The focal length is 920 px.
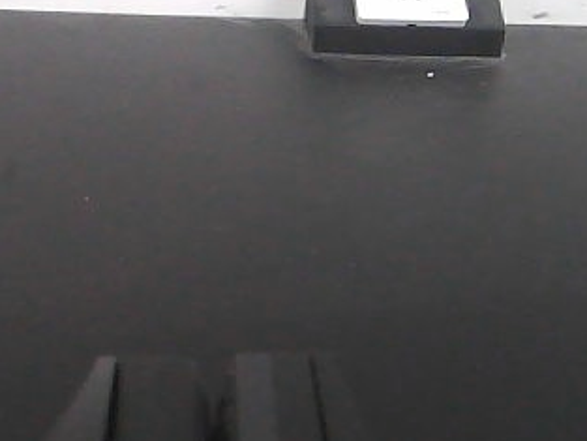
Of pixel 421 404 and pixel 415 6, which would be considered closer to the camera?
pixel 421 404

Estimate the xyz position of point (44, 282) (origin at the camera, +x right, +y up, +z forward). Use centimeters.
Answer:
(-11.6, -2.9, 42.2)

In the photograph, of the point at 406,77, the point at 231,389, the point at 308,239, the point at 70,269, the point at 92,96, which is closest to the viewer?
the point at 231,389

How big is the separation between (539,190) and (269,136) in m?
0.164

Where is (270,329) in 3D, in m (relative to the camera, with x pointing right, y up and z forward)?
(-0.010, -0.047, 0.405)

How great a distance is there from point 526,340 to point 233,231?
15.2 centimetres

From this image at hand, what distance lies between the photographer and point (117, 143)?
557 millimetres

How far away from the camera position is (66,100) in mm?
612

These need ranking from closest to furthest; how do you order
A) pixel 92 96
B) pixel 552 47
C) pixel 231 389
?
pixel 231 389 → pixel 92 96 → pixel 552 47

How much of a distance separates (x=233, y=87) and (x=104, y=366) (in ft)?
1.807

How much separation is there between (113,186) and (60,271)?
90mm

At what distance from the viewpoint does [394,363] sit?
0.391 meters

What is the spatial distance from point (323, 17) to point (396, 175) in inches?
8.74

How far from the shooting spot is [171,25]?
76.2 centimetres

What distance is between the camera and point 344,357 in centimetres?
39.2

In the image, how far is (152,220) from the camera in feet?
1.572

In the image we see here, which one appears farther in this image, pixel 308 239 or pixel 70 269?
pixel 308 239

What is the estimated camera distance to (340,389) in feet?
0.362

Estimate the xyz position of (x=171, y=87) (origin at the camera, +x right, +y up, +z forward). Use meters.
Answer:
(-0.086, 0.094, 0.644)

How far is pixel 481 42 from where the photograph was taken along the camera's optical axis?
28.65 inches

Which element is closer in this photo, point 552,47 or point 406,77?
point 406,77

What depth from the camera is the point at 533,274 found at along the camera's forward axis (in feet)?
1.514

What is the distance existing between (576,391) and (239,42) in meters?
0.440
